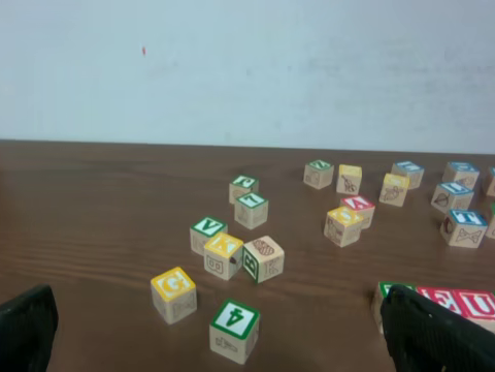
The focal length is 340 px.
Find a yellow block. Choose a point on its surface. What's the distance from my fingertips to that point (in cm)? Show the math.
Where the fingertips would meet: pixel (212, 305), depth ≈ 9.5 cm
Yellow block: pixel (173, 283), depth ≈ 28.9 cm
Ahead = object depth − fingertip depth = 28.9 − 9.5 = 19.4 cm
Right of the fingertips ≈ -3.5 cm
Down from the fingertips ≈ 5.0 cm
Total distance = √(ahead² + right² + down²) = √(19.4² + (-3.5)² + 5.0²) = 20.3 cm
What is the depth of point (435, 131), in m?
0.570
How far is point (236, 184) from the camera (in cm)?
43.7
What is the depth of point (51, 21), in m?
0.555
